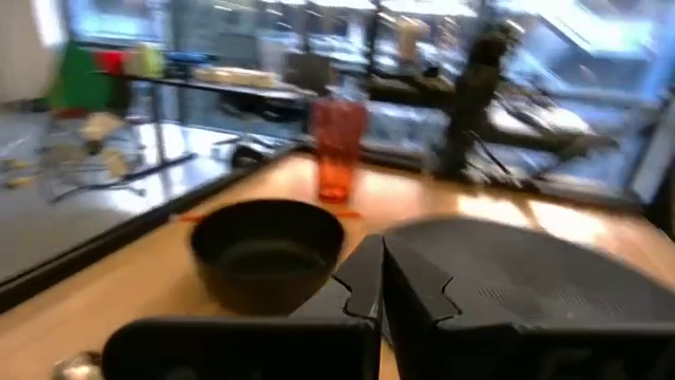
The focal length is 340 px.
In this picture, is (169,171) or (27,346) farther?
(169,171)

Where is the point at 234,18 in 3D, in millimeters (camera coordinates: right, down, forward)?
(-1126, -1848, 3601)

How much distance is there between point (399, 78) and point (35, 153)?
3229mm

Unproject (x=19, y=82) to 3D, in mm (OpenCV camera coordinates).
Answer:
(-3648, -1246, 3844)

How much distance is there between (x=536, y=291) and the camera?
1.259 feet

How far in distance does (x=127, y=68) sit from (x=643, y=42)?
3778 mm

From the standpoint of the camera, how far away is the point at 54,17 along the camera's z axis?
12.682 ft

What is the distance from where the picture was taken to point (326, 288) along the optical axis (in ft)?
0.229

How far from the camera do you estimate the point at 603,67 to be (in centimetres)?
272.2

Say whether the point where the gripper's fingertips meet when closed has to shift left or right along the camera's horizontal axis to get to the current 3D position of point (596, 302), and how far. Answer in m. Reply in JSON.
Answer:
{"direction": "right", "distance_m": 0.271}

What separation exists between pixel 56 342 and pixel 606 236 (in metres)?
0.703

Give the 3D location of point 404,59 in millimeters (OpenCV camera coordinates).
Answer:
(263, -548, 1405)

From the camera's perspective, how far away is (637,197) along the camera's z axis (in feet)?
2.103

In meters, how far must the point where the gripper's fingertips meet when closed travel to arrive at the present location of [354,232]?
0.370

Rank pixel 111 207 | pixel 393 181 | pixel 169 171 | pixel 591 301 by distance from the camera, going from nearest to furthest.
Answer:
pixel 591 301
pixel 393 181
pixel 111 207
pixel 169 171

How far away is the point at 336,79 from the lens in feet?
7.857

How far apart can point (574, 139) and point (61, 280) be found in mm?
1070

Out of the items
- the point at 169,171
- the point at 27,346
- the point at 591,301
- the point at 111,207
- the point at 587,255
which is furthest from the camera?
the point at 169,171

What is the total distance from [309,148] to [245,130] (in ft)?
9.606

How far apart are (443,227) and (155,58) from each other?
93.72 inches

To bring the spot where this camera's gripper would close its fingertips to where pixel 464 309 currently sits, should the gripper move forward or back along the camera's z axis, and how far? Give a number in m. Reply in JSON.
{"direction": "back", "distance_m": 0.049}

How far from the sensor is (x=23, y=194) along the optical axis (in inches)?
85.40

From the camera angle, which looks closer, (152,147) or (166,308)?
(166,308)

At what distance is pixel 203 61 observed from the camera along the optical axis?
8.174 ft

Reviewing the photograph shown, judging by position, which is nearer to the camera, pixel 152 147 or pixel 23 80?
pixel 152 147

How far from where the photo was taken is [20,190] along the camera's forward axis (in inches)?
87.06

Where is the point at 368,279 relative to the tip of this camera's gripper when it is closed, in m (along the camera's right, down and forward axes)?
(-0.004, 0.000, -0.036)
